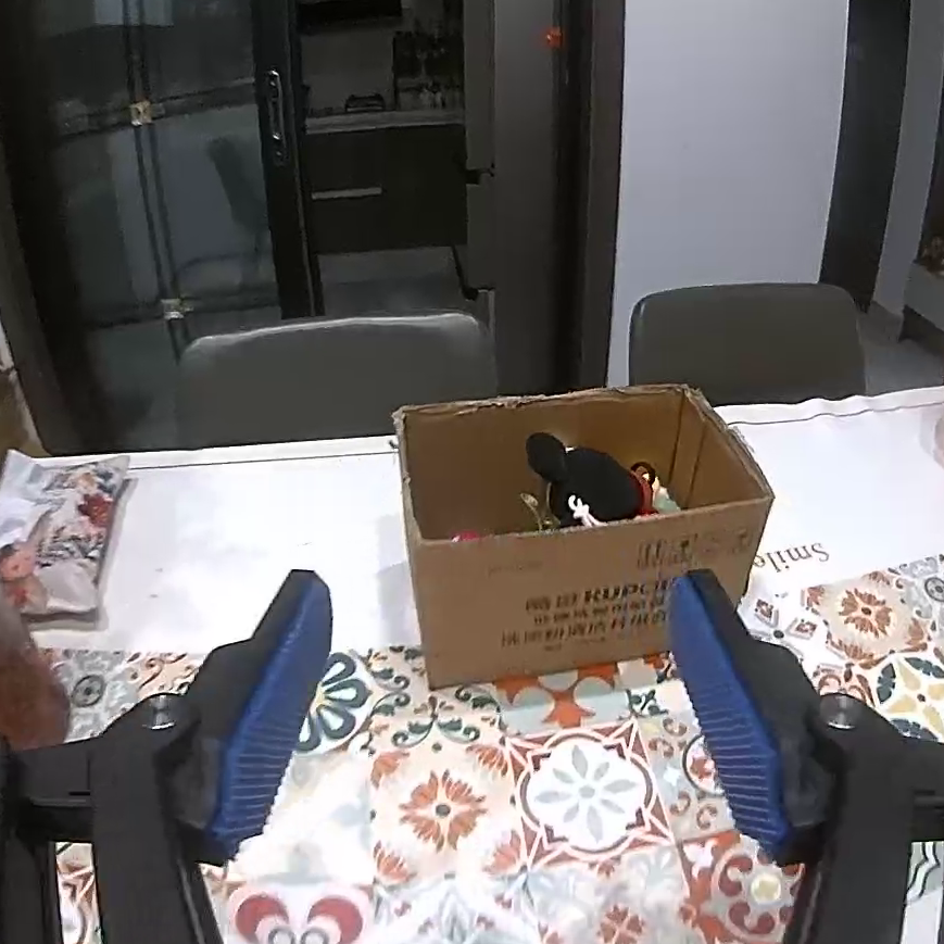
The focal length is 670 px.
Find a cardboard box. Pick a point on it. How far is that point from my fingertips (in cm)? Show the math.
Where the fingertips would meet: at (498, 585), depth ≈ 13.1 cm
Cardboard box: at (516, 596), depth ≈ 40.3 cm
Forward = object depth − fingertip depth = 40.3 − 13.1 = 27.2 cm
Right of the fingertips ≈ 1.1 cm
Down from the fingertips ≈ 8.0 cm
Total distance = √(forward² + right² + down²) = √(27.2² + 1.1² + 8.0²) = 28.4 cm
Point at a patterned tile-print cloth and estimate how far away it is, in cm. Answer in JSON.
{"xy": [516, 847], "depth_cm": 34.5}
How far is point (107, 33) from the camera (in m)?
1.17
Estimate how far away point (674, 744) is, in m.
0.41
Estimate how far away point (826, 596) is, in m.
0.51
